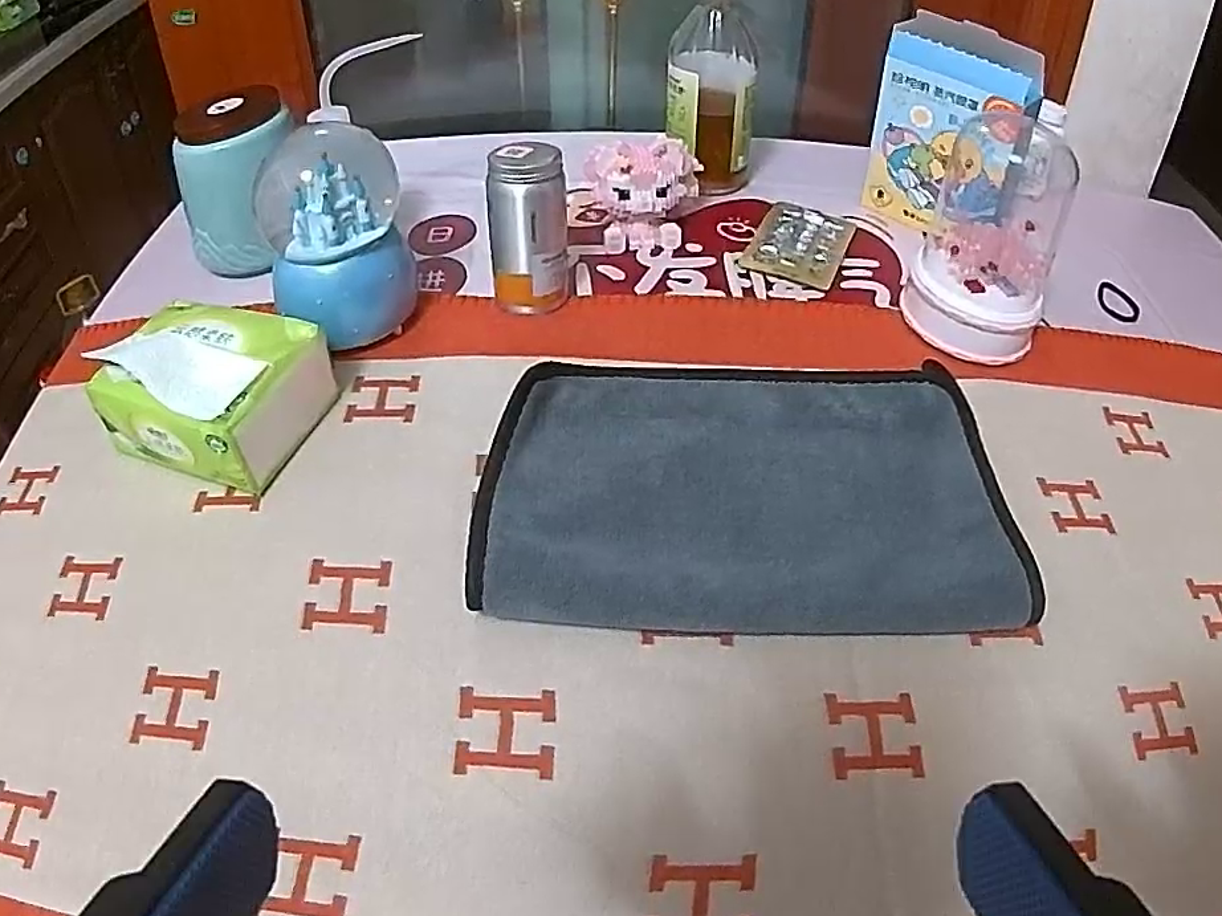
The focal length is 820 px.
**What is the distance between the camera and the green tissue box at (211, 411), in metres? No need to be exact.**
About 0.41 m.

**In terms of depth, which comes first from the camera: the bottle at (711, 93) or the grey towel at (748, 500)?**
The grey towel.

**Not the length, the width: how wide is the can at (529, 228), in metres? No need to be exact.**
About 0.05 m.

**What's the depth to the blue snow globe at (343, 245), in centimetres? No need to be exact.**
About 48 cm.

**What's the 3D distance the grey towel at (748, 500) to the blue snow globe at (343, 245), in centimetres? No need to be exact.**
About 30 cm.

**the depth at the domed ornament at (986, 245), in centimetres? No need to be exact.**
About 48 cm.

